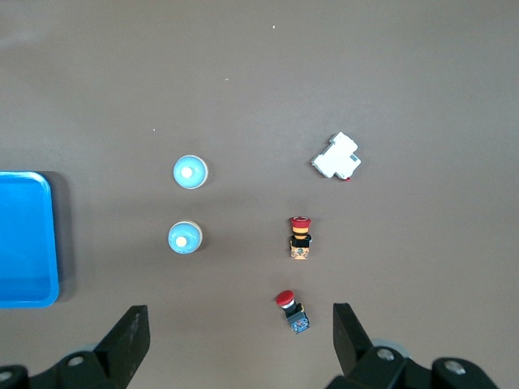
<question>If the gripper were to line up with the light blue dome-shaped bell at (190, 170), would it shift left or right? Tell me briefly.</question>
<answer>My answer: left.</answer>
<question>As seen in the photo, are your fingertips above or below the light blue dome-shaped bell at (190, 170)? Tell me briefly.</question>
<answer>The fingertips appear below the light blue dome-shaped bell at (190, 170) in the photo.</answer>
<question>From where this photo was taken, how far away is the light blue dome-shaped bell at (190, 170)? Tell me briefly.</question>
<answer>559 millimetres.</answer>
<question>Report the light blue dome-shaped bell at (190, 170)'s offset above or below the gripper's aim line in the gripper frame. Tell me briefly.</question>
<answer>Around 58 millimetres up, I think.</answer>
